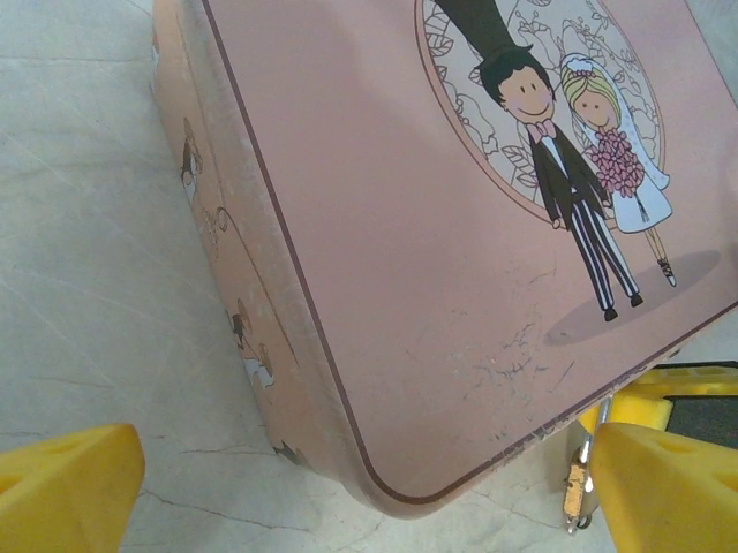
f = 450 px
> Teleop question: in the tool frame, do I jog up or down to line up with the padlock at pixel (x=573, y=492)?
Down
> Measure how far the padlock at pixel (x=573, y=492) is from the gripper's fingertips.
Around 17.3 cm
